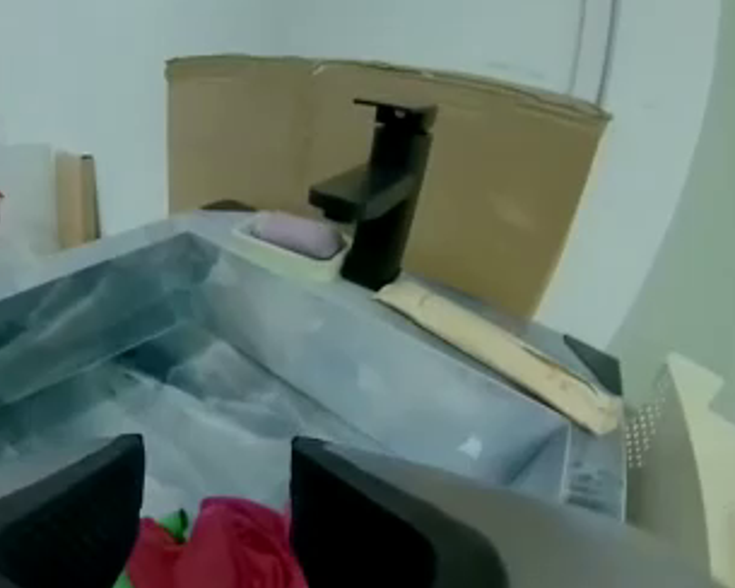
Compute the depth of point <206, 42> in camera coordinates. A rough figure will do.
~0.45 m.
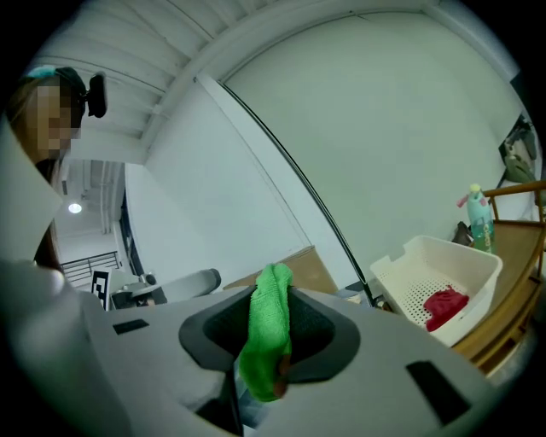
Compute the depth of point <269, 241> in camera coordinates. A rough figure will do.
~0.59 m.
